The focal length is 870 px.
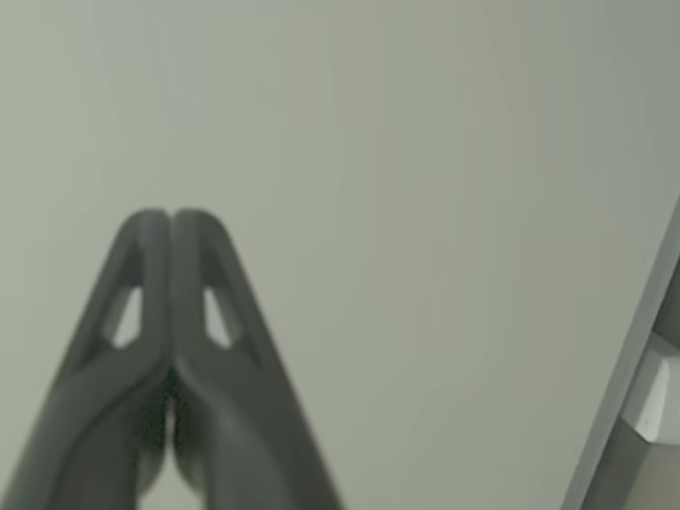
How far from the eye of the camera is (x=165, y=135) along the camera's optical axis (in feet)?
2.325

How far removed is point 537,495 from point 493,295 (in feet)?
0.922

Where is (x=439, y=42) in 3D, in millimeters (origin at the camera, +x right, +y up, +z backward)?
(77, 171, -702)

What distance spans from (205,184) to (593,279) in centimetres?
37.5

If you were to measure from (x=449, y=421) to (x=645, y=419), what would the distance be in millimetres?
200

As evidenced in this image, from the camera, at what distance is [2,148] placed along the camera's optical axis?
2.265 feet

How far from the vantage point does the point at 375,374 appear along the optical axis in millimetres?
883

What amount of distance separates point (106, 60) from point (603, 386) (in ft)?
1.942

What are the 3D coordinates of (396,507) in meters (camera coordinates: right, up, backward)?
(0.057, -0.276, -0.989)

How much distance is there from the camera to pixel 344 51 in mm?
694

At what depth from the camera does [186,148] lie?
0.717m

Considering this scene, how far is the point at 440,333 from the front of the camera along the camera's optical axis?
0.863 m

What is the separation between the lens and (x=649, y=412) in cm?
94.7

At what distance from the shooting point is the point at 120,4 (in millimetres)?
642

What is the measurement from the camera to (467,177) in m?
0.773

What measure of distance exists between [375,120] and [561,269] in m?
0.239

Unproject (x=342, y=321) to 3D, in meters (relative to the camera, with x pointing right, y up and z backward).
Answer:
(-0.001, -0.063, -0.840)
